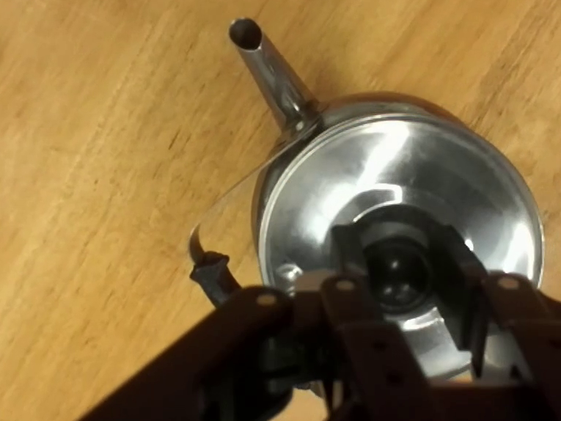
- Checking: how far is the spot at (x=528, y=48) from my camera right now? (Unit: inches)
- About 11 inches
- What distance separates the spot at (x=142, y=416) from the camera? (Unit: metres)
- About 0.09 metres
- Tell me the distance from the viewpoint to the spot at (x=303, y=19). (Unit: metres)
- About 0.27 metres
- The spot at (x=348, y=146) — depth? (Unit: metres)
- About 0.17 metres
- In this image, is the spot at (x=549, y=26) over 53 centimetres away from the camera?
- No
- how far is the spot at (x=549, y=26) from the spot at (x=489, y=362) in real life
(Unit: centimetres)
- About 22 centimetres
